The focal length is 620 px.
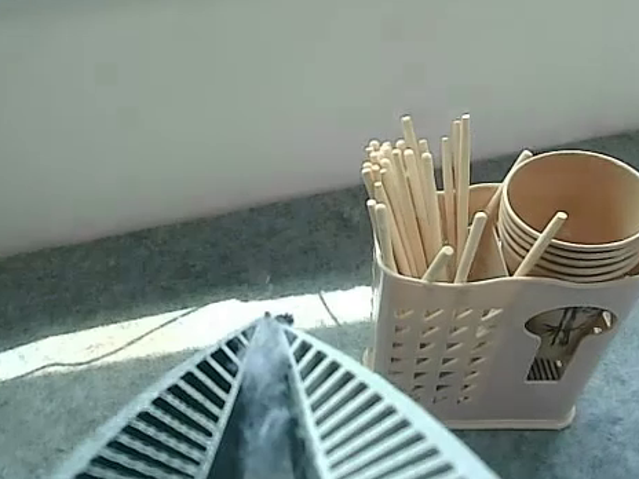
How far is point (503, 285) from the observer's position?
314 mm

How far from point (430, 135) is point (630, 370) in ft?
0.880

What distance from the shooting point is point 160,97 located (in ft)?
1.626

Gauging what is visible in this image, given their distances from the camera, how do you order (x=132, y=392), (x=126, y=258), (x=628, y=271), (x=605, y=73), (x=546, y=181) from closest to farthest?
(x=628, y=271)
(x=546, y=181)
(x=132, y=392)
(x=126, y=258)
(x=605, y=73)

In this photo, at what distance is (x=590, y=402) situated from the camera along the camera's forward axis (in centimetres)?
44.7

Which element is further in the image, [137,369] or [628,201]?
[137,369]

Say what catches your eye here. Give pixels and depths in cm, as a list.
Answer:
- pale wall [198, 88]: 50.0 cm
- cream perforated basket [500, 350]: 35.8 cm

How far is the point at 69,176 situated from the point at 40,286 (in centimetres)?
9.9

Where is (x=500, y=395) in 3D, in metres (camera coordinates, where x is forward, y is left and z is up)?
(0.395, -0.113, -0.098)

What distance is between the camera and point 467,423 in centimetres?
42.1

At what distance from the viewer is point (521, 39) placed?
553mm

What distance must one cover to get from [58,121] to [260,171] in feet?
0.592

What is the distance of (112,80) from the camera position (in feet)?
1.556

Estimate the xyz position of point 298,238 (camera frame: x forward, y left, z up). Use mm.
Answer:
(568, 20, 1)

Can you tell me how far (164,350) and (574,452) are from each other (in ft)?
0.990

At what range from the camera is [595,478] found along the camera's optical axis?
409mm

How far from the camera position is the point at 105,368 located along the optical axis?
0.471 metres

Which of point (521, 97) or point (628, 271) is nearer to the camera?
point (628, 271)
